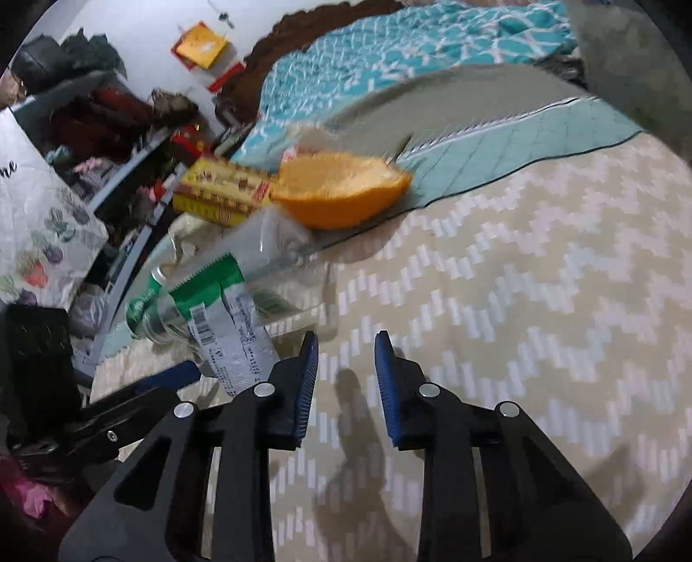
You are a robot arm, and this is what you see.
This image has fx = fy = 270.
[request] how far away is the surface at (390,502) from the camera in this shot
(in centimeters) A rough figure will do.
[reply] Approximately 9 centimeters
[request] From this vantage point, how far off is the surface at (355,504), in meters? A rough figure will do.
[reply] Approximately 0.09 meters
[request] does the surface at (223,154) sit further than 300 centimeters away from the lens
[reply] No
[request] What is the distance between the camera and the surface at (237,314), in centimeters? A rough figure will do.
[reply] Approximately 12 centimeters
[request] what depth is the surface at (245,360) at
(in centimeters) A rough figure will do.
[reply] Approximately 12 centimeters
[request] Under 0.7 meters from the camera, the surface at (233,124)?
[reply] No
